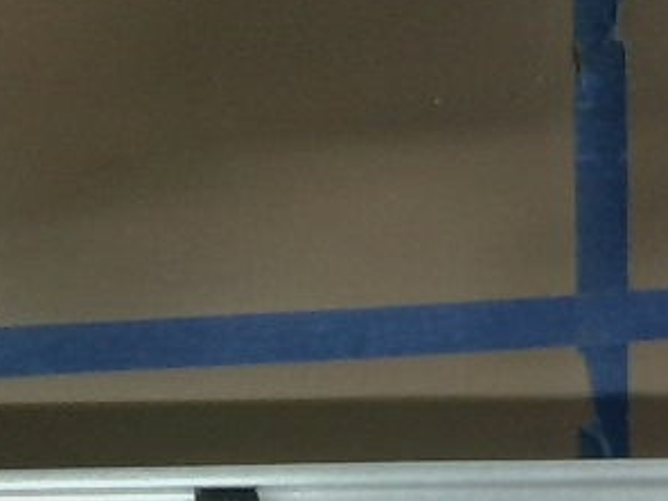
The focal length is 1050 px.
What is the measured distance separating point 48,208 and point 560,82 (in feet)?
0.326

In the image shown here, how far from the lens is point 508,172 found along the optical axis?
206mm

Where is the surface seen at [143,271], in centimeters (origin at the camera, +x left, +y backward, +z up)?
(3.6, -19.9, -0.4)

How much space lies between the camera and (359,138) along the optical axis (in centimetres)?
20.2

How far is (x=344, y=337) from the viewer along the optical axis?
20.4 cm

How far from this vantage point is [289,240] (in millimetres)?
202

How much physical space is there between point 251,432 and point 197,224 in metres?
0.042

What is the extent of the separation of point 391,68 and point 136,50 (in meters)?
0.048

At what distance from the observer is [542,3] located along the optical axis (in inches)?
8.06

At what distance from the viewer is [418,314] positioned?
0.676ft

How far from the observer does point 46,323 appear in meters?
0.197

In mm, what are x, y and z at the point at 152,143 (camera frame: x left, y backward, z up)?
(34, -197, 20)

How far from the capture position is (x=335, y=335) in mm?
204

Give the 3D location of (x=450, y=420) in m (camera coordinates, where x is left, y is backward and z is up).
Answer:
(-0.022, -0.208, -0.033)

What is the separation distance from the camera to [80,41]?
194 mm

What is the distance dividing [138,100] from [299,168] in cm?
3.3

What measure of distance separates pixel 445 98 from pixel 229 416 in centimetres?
7.3

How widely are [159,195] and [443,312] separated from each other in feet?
0.194
